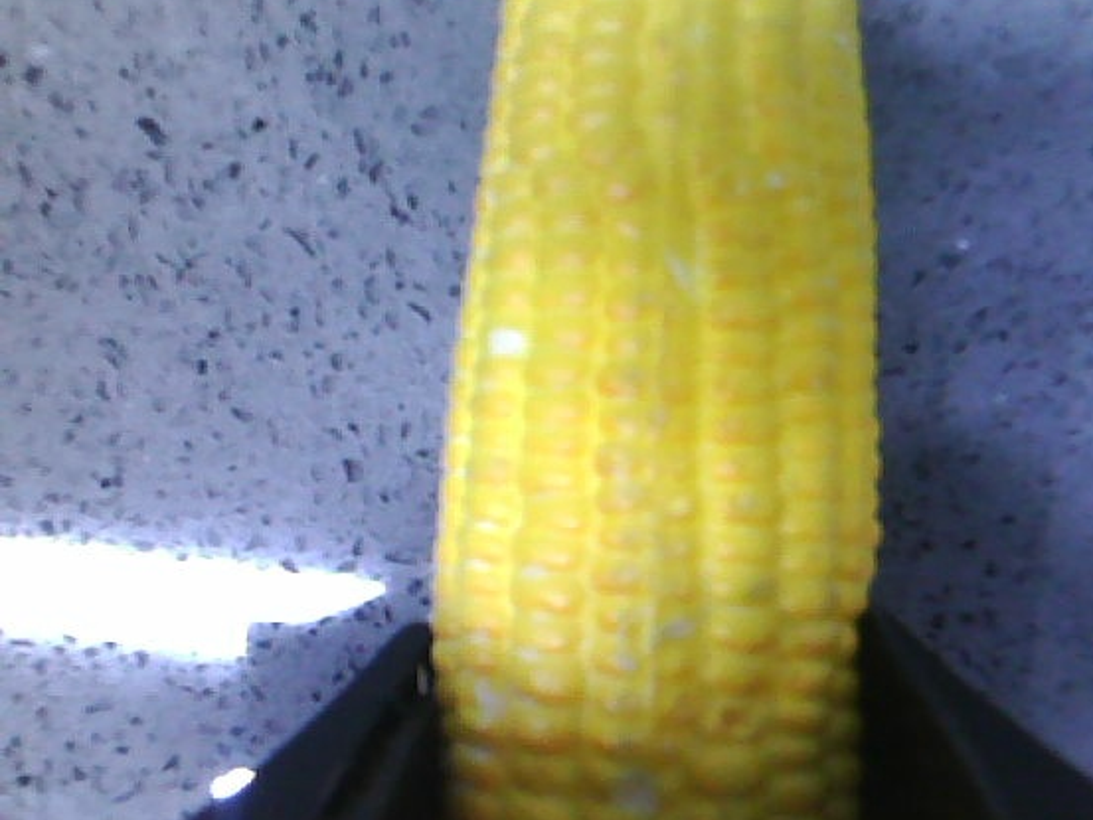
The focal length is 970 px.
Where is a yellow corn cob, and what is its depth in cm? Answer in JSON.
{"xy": [661, 526], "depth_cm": 8.7}
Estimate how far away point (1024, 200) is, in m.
0.147
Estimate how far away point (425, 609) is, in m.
0.143
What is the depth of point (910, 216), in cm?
14.6
